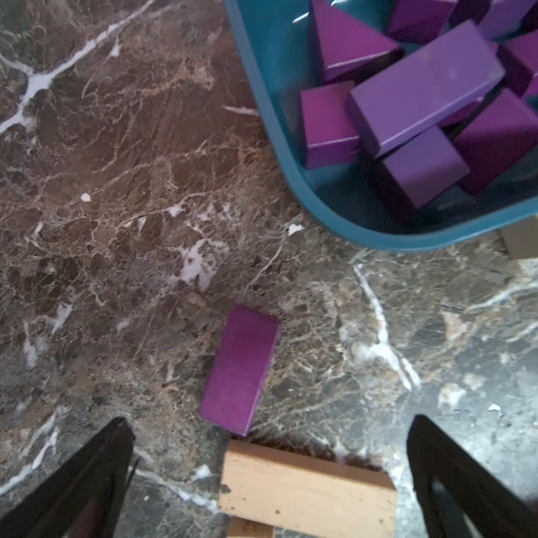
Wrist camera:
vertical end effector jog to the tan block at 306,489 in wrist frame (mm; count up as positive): -78
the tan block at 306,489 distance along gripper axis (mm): 25
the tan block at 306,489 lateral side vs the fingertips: right
